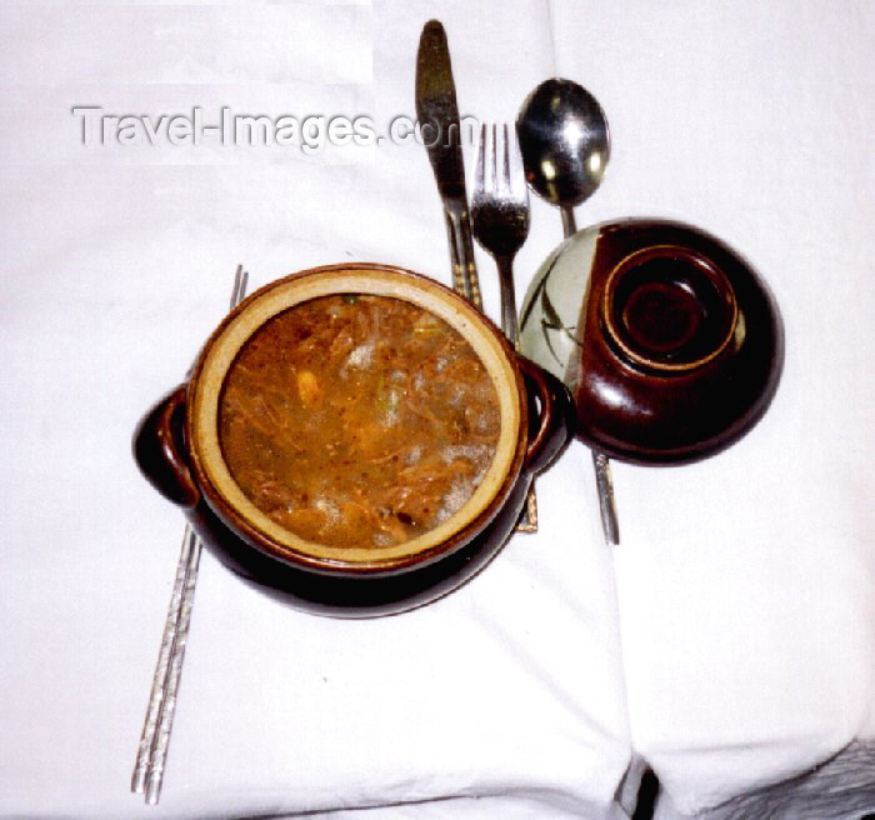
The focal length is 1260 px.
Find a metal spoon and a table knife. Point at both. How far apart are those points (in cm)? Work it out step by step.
Metal spoon: pixel (569, 183), depth ≈ 58.3 cm
Table knife: pixel (446, 153), depth ≈ 57.7 cm
Gap across the image ≈ 5.8 cm
Depth gap = 58.3 - 57.7 = 0.6 cm
Straight-line distance = √(gap across the image² + depth gap²) = √(5.8² + 0.6²) = 5.8 cm
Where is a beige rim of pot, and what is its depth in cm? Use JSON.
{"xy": [325, 288], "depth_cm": 48.5}
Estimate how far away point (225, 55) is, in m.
0.61
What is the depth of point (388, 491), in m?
0.47
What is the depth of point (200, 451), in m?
0.45
